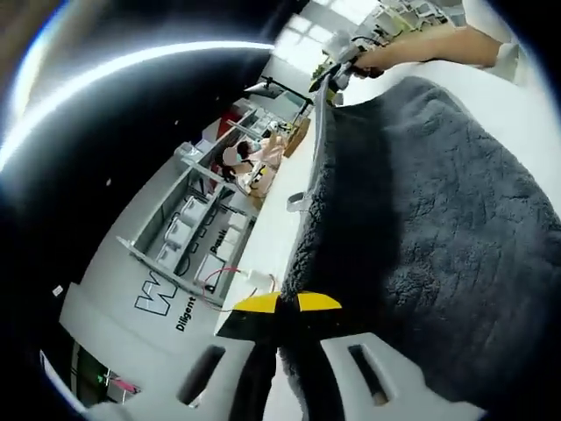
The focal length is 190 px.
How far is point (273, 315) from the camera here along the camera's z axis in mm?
81

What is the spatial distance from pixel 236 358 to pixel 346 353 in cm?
3.8

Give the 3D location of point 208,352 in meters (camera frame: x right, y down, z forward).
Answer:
(-0.028, 0.052, 0.048)

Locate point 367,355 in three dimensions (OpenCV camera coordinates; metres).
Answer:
(0.030, 0.052, 0.046)

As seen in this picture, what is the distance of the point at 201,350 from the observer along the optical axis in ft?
0.158

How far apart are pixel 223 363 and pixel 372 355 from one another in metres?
0.051

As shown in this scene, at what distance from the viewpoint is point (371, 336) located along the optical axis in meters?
0.054

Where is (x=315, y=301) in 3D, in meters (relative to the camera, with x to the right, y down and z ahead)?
(0.016, 0.048, 0.090)

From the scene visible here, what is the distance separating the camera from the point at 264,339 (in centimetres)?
6.1

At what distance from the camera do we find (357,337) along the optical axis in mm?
55

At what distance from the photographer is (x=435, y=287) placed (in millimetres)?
67

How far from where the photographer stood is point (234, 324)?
0.232ft

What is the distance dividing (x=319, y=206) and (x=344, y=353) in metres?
0.103

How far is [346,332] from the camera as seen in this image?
6.2 cm

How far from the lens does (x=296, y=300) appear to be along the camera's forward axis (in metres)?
0.094
